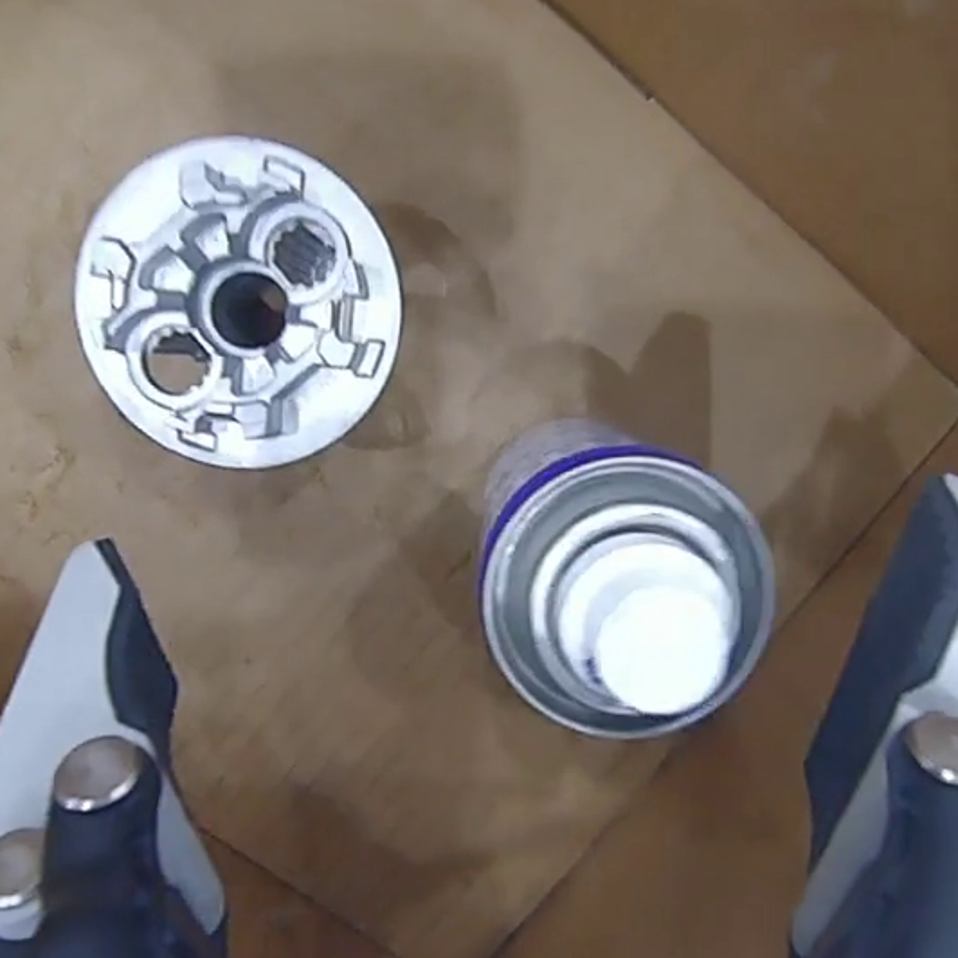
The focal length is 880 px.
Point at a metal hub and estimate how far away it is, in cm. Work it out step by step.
Location: (200, 263)
Endpoints: (238, 137), (238, 467)
Apparent size = 467 - 137 = 330 px
Physical size: about 6.0 cm
Distance = focal length * physical size / apparent size = 880 * 6.0 / 330 = 16.0 cm
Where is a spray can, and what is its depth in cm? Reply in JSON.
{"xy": [623, 573], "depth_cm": 11.8}
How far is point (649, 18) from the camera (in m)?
0.17
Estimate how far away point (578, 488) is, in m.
0.13
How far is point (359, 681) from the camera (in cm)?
22.2
